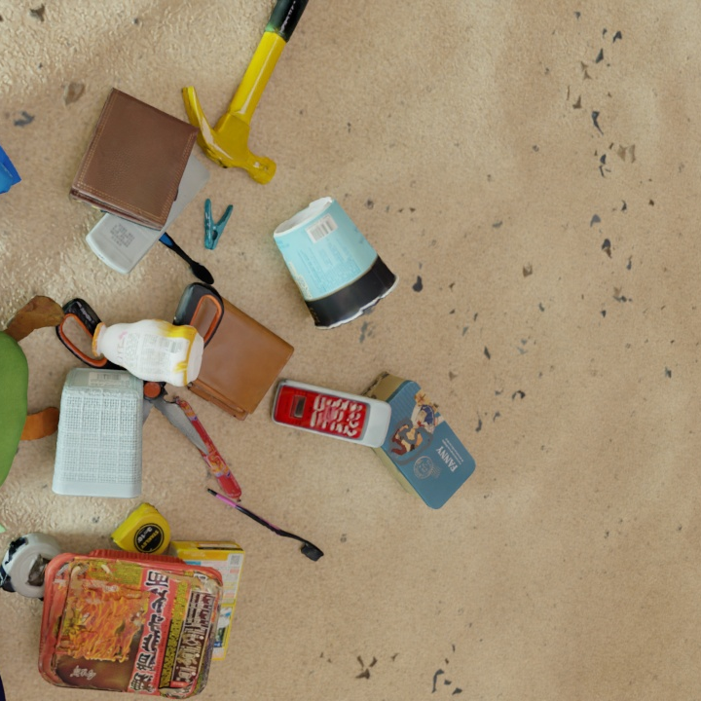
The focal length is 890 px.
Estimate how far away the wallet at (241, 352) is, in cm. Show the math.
Edge pixels: (259, 323), (211, 403)
Physical size ≈ 10.5 cm
Size in the image = sqrt((259 - 211)^2 + (403 - 323)^2) = 93 px
Distance from the camera = focal length * physical size / size in the image = 890 * 10.5 / 93 = 100.5 cm
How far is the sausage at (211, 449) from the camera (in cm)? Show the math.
Edge pixels: (176, 397), (239, 500)
Physical size ≈ 13.9 cm
Size in the image = sqrt((239 - 176)^2 + (500 - 397)^2) = 121 px
Distance from the camera = focal length * physical size / size in the image = 890 * 13.9 / 121 = 102.2 cm
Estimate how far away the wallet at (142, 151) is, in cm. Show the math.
Edge pixels: (155, 107), (112, 214)
Physical size ≈ 11.6 cm
Size in the image = sqrt((155 - 112)^2 + (214 - 107)^2) = 115 px
Distance from the camera = focal length * physical size / size in the image = 890 * 11.6 / 115 = 89.8 cm
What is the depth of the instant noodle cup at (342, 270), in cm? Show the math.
Edge pixels: (294, 214), (364, 313)
Physical size ≈ 13.6 cm
Size in the image = sqrt((364 - 294)^2 + (313 - 214)^2) = 121 px
Distance from the camera = focal length * physical size / size in the image = 890 * 13.6 / 121 = 100.0 cm
